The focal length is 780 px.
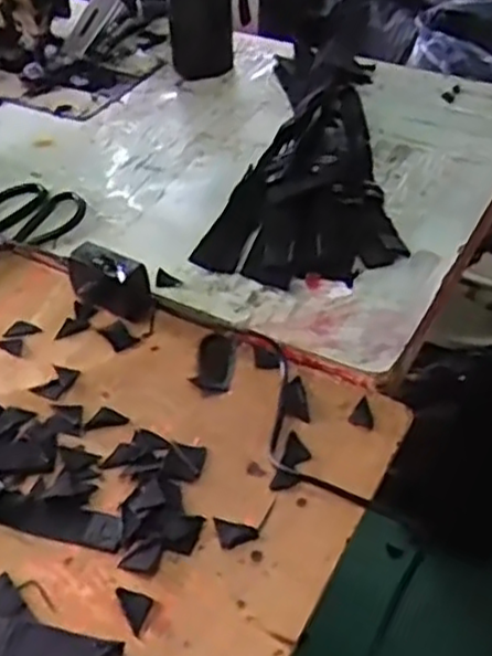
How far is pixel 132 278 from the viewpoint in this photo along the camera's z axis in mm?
643

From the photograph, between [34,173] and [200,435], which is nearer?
[200,435]

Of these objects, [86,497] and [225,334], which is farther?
[225,334]

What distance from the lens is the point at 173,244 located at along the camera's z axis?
0.715 m

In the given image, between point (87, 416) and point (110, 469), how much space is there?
0.055 metres

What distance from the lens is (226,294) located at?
665 mm

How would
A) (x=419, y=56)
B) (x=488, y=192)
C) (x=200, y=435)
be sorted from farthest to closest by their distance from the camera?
(x=419, y=56) → (x=488, y=192) → (x=200, y=435)

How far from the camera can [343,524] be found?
53.1 cm

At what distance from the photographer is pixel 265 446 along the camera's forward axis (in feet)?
1.879

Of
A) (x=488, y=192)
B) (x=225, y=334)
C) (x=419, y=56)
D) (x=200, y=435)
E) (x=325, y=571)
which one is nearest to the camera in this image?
(x=325, y=571)

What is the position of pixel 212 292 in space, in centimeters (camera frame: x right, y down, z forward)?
(-2.9, -3.1, 67.0)

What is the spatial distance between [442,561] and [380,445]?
74.1 cm

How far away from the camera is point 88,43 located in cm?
95.7

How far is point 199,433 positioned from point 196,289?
0.464 ft

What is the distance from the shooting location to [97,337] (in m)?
0.647

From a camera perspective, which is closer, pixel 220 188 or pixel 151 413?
pixel 151 413

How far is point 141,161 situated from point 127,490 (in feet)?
1.251

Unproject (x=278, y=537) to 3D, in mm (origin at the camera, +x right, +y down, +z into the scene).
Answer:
(21, 138, 527)

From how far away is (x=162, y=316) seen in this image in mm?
652

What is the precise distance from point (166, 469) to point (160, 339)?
0.125 metres

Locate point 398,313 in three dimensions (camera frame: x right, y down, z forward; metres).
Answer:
(0.124, -0.012, 0.637)

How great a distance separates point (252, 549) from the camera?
520mm

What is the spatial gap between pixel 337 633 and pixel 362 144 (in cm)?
77.6
